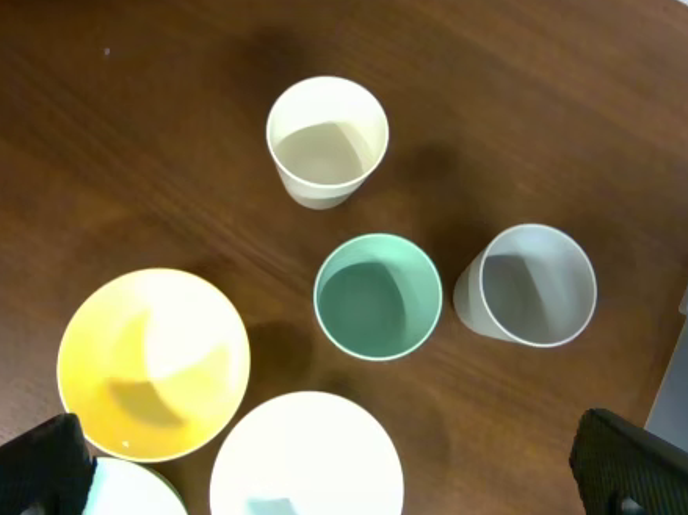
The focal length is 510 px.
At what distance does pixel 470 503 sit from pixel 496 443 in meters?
0.046

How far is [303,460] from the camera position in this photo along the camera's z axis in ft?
1.173

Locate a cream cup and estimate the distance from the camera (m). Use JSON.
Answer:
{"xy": [328, 138], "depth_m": 0.387}

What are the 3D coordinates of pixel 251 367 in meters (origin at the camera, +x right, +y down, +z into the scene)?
(-0.068, 0.080, 0.371)

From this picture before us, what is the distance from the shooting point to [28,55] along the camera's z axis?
0.403 meters

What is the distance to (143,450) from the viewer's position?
1.052 ft

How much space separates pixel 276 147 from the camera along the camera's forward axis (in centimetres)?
35.6

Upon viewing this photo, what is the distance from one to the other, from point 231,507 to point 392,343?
154 mm

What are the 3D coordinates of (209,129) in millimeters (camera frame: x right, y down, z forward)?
(-108, -103, 406)

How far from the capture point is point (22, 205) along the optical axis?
0.378 m

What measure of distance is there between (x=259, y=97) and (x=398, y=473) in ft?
0.991

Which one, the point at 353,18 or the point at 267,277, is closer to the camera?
the point at 267,277

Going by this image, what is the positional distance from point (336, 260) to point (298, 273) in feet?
0.244

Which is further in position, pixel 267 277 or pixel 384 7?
pixel 384 7

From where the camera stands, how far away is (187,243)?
0.385 metres

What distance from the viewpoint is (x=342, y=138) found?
0.386 metres

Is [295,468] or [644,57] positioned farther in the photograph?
[644,57]

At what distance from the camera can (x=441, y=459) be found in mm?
372
